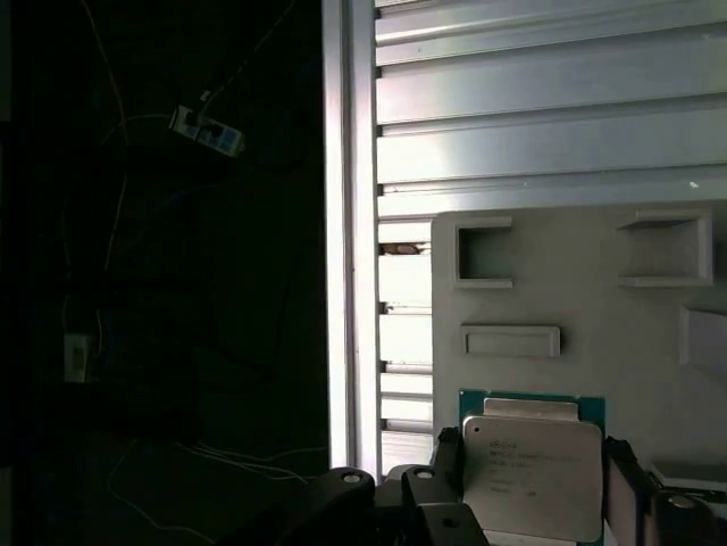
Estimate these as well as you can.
Point <723, 183> lies at roughly 25 centimeters from the camera.
The distance from the grey plastic fixture at <636, 296> to point <654, 518> is 18 centimeters.
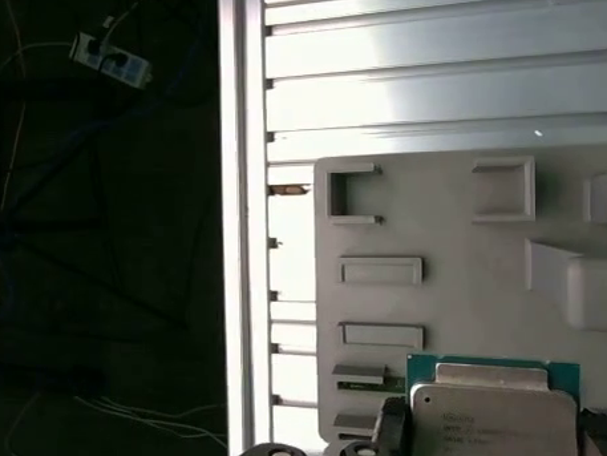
The flat grey plastic fixture plate at <453, 255> lies at roughly 35 centimeters from the camera.
The distance from point <173, 156> to the flat grey plastic fixture plate at <453, 255> is 97 centimeters.
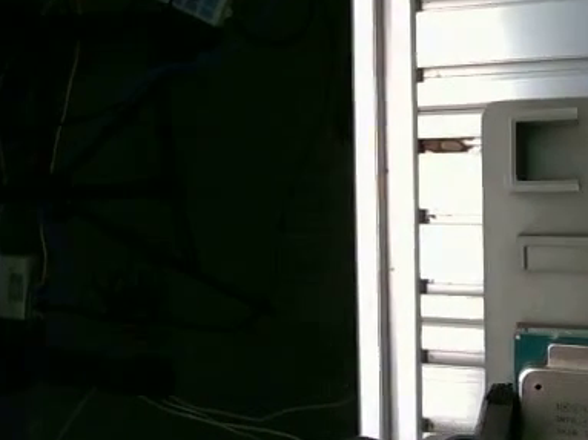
Point <472, 230> lies at roughly 32 centimeters from the camera.
The distance from point <469, 253> to point <266, 288> is 89 centimeters.
